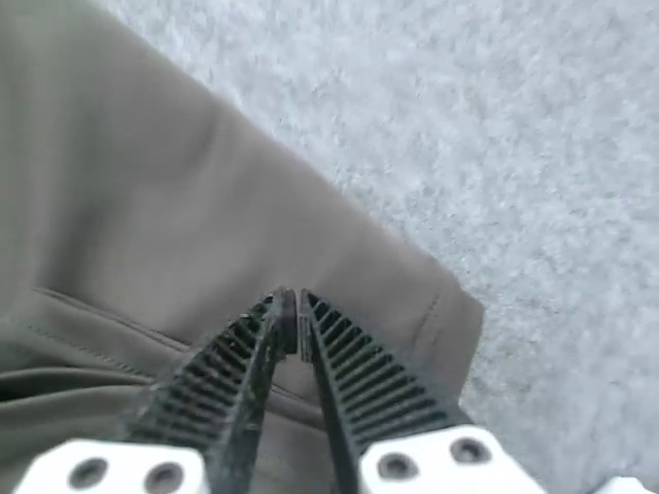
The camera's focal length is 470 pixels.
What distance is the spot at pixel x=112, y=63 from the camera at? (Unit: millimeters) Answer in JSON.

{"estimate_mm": 159}

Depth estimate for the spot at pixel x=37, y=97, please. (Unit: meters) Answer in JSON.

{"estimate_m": 0.151}

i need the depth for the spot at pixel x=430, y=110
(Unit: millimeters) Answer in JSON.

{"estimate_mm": 193}

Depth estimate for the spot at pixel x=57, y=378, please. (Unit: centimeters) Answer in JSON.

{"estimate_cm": 14.0}

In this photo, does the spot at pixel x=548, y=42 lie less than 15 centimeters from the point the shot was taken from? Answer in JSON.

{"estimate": false}

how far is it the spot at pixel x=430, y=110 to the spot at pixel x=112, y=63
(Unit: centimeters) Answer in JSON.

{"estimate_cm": 12.1}

